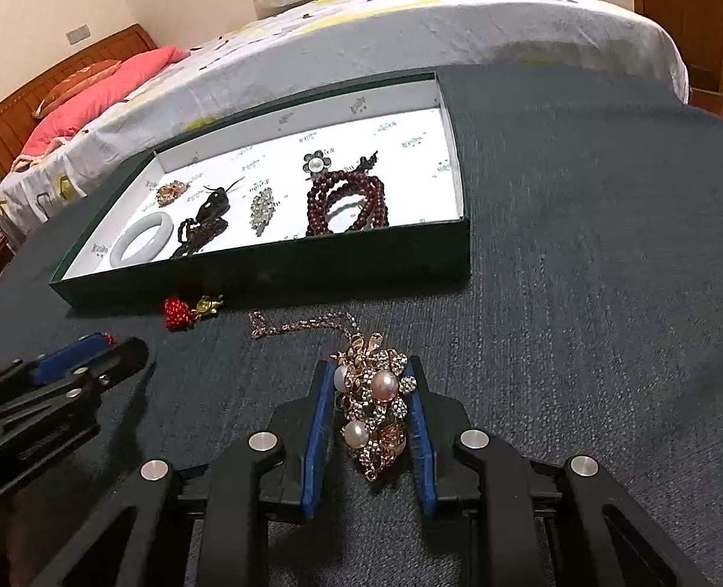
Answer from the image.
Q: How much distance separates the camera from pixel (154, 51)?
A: 47.7in
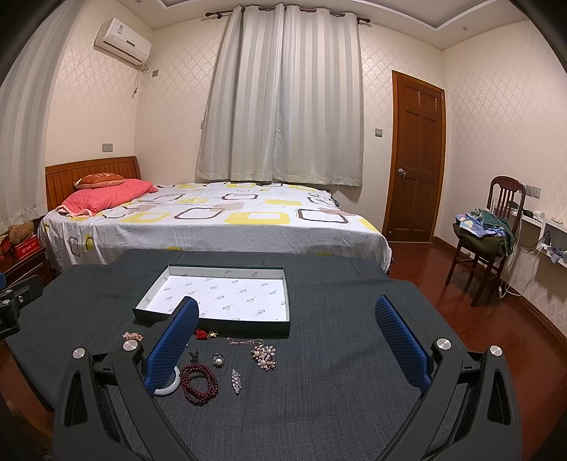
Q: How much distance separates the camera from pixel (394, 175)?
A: 83.1in
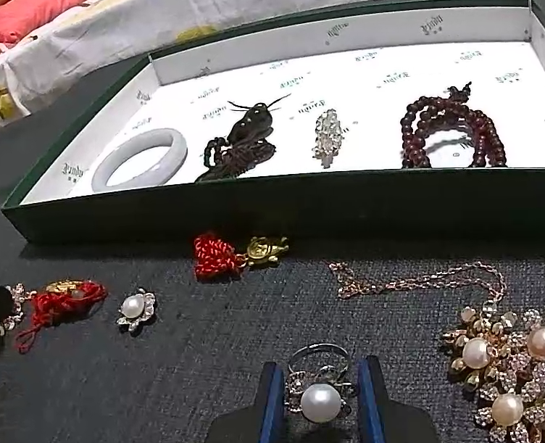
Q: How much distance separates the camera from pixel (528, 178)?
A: 5.1in
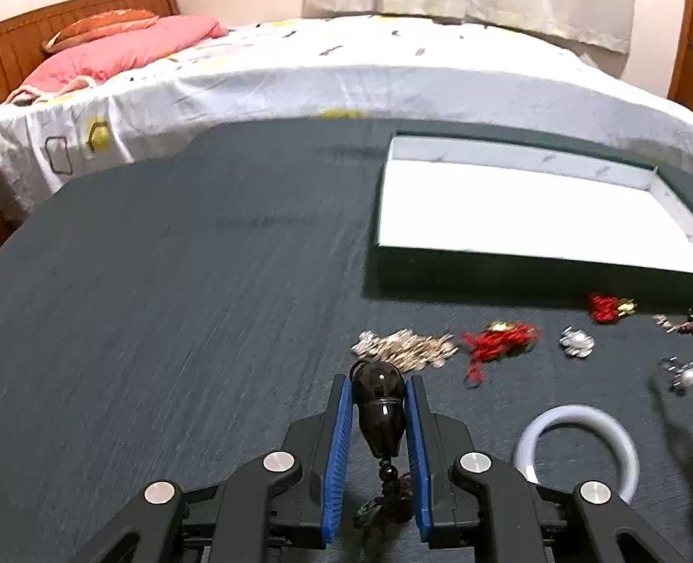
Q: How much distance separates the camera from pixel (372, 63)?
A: 22.5in
